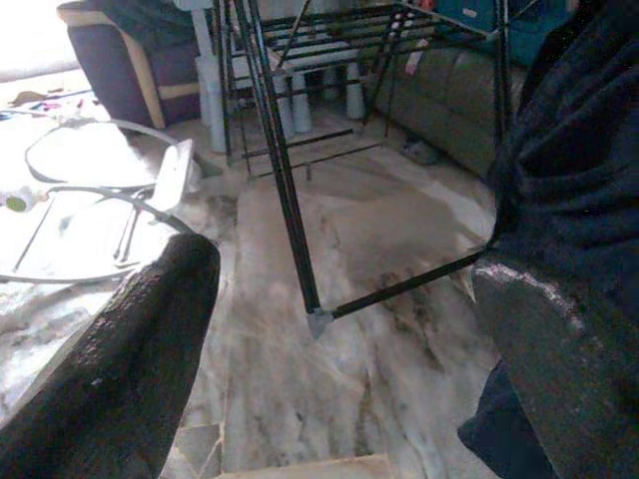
Between pixel (194,217) and pixel (613,326), the object deeper in the scene is pixel (194,217).
Looking through the camera, pixel (461,247) is about 42.0 inches away.
Along the camera's viewing axis, pixel (478,218) is 45.5 inches out.
Along the camera's viewing axis, pixel (241,454) is 27.4 inches out.
Judging by eye, pixel (97,240) is 42.6 inches from the camera.
